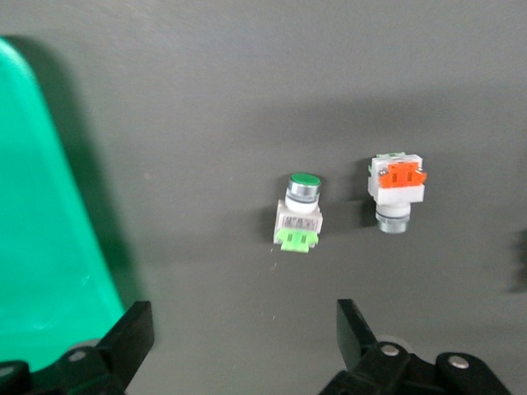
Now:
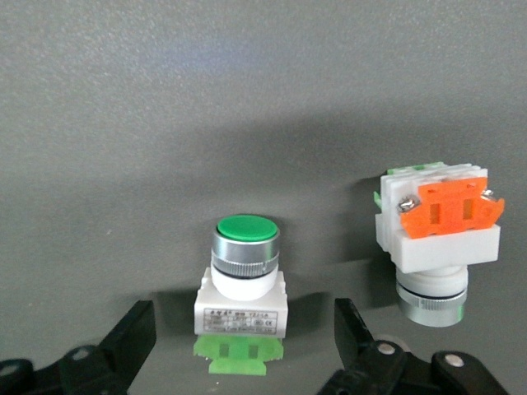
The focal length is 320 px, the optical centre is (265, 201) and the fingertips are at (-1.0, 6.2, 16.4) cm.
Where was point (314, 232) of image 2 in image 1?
[336, 184]
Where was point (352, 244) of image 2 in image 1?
[355, 192]
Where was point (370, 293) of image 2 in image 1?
[362, 218]
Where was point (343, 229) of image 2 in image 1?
[351, 183]
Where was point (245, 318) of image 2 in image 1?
[302, 222]
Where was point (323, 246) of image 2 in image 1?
[340, 191]
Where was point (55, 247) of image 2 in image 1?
[189, 184]
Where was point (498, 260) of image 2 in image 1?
[423, 201]
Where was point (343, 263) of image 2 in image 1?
[350, 201]
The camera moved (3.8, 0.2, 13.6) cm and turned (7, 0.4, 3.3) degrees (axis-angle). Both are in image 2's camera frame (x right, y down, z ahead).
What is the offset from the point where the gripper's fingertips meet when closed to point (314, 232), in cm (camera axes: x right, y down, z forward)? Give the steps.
In image 1: (336, 184)
Lens distortion: small
With the camera's turn undone = (336, 184) rotated by (-7, -0.4, -3.3) degrees = (334, 219)
Disparity in x = 334 - 314 = 20 px
Pixels from centre = 334 - 265 = 69 px
Depth = (focal length × move right - pixels from centre × move ahead) / disparity = (320 × 3.8 - 69 × 13.6) / 20 = (1216 - 938.4) / 20 = 277.6 / 20 = 13.9 cm
Right of the camera = (x - centre x) × depth / focal length = (314 - 265) × 13.9 / 320 = 2.1 cm
Down from the camera = (y - centre y) × depth / focal length = (232 - 201) × 13.9 / 320 = 1.3 cm
Offset = (right, down, depth) - fingertips = (2.1, 1.3, 13.9) - (-1.0, 6.2, 16.4) = (3.1, -4.9, -2.5) cm
Between the fingers? no
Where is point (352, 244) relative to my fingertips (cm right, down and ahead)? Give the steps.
In image 1: (355, 192)
Lens distortion: small
With the camera's turn undone = (355, 192) rotated by (-7, -0.4, -3.3) degrees = (353, 226)
Disparity in y = 226 - 244 = -18 px
Pixels from centre = 226 - 201 = 25 px
Depth = (focal length × move down - pixels from centre × move ahead) / disparity = (320 × 0.2 - 25 × 13.6) / (-18) = (64 - 340) / (-18) = -276 / (-18) = 15.3 cm
Right of the camera = (x - centre x) × depth / focal length = (352 - 265) × 15.3 / 320 = 4.2 cm
Down from the camera = (y - centre y) × depth / focal length = (244 - 201) × 15.3 / 320 = 2.1 cm
Offset = (right, down, depth) - fingertips = (4.2, 2.1, 15.3) - (-1.0, 6.2, 16.4) = (5.2, -4.1, -1.1) cm
Between the fingers? no
